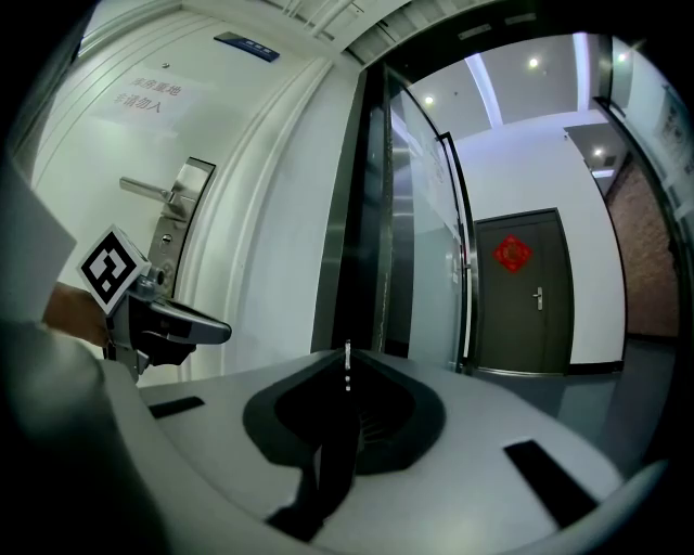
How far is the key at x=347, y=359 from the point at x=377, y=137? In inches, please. I'd say 23.1 inches.
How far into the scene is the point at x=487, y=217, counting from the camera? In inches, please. Roughly 83.3 inches from the viewpoint.
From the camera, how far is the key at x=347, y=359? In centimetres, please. That's 10.0 centimetres.
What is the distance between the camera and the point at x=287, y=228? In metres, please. It's about 0.355 metres away.
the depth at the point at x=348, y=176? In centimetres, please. Around 42.0 centimetres.
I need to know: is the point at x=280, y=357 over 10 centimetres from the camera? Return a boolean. True
